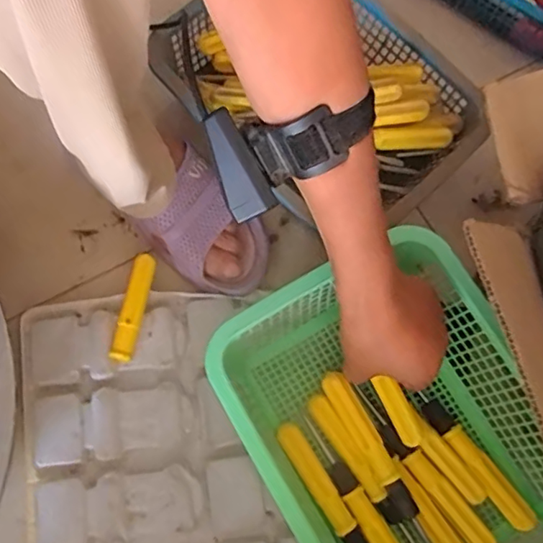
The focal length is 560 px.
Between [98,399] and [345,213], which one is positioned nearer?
[345,213]

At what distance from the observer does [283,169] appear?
0.352 meters

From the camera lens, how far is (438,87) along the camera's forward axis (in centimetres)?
57.0

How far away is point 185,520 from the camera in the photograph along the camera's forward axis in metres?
0.438

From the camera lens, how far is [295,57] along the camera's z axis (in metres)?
0.309

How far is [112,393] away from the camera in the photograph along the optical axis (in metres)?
0.463

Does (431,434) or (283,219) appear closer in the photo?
(431,434)

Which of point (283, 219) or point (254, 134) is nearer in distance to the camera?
point (254, 134)

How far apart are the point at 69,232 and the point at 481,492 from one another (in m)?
0.430

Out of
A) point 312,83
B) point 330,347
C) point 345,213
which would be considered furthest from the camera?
point 330,347

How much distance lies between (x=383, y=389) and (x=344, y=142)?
215 millimetres

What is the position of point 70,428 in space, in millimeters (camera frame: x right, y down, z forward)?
(-169, 132, 450)

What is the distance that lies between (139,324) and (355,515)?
23.7cm

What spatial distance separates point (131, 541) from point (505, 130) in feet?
1.513

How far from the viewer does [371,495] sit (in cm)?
45.3

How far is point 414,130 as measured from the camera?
21.50 inches

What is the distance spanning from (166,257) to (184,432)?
159 millimetres

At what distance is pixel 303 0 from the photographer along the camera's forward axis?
0.966 ft

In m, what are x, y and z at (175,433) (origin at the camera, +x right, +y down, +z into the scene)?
(-0.082, 0.137, 0.460)

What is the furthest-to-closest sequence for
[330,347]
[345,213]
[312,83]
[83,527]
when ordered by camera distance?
1. [330,347]
2. [83,527]
3. [345,213]
4. [312,83]

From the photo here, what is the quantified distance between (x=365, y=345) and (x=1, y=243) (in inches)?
13.66

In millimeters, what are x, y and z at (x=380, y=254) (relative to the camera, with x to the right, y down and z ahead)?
(68, -10, 363)

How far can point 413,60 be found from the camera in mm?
573
